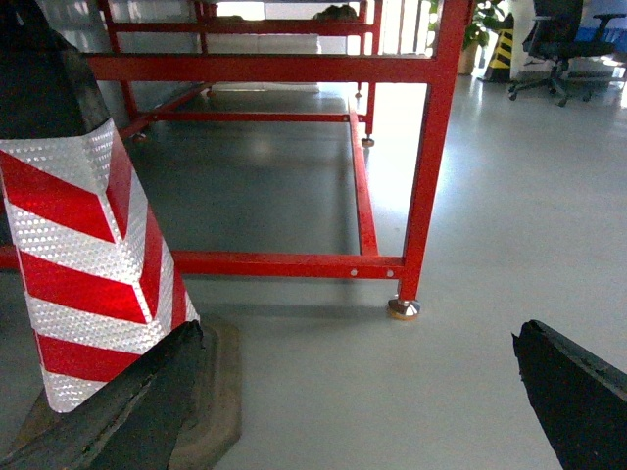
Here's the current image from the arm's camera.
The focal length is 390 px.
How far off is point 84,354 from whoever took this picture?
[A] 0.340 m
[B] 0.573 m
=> [B] 0.573 m
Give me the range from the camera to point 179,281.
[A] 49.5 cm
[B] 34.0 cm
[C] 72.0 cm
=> [C] 72.0 cm
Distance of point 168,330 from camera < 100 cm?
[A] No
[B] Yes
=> [B] Yes
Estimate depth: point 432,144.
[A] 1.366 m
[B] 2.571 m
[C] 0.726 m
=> [C] 0.726 m
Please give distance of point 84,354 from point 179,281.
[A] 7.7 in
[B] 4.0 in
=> [A] 7.7 in
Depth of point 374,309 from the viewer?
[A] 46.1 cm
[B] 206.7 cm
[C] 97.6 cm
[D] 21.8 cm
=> [C] 97.6 cm
